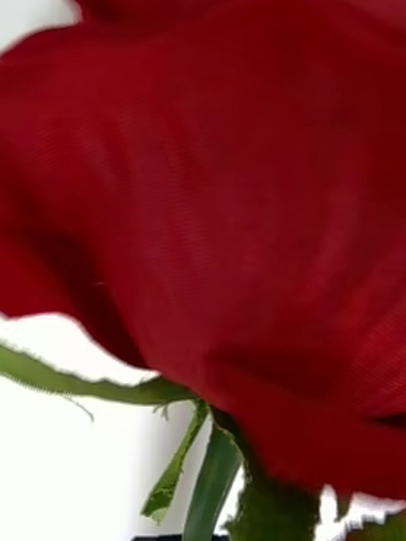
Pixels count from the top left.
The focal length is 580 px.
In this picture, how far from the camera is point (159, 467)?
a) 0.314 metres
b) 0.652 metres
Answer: a
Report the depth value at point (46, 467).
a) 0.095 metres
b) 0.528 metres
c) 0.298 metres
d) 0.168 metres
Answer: c
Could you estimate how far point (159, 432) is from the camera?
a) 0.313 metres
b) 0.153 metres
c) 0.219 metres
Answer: a
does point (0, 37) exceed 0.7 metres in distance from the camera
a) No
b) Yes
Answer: a
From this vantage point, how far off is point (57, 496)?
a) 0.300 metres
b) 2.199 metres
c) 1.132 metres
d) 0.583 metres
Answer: a
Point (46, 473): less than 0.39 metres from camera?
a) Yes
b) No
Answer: a
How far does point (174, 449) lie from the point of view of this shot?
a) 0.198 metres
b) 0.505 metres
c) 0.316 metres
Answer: c
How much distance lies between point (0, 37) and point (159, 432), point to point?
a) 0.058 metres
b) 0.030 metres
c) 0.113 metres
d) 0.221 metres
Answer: d
